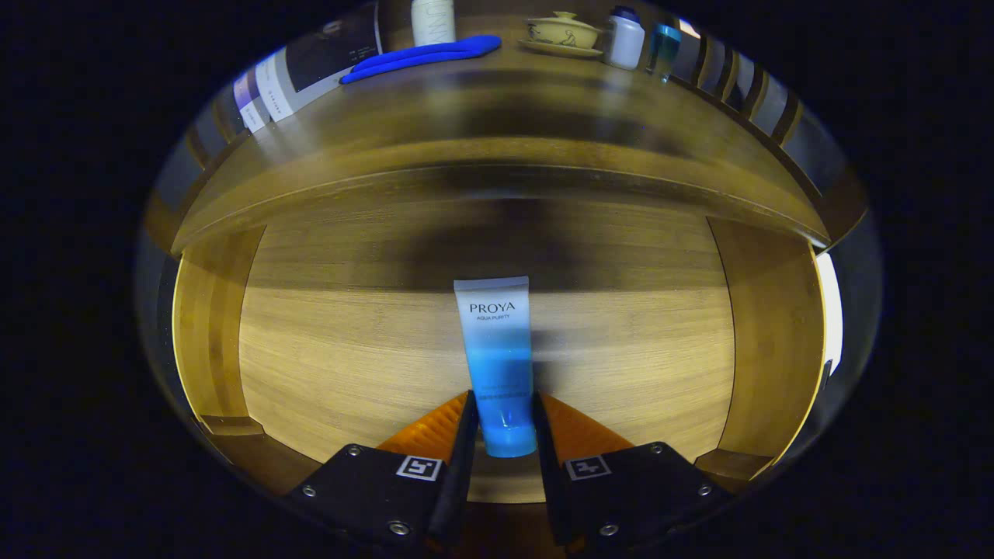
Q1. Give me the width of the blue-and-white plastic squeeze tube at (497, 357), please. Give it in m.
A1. I'd say 0.030 m.

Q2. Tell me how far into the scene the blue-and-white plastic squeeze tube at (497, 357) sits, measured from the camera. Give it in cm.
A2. The camera is 11.5 cm from the blue-and-white plastic squeeze tube at (497, 357).

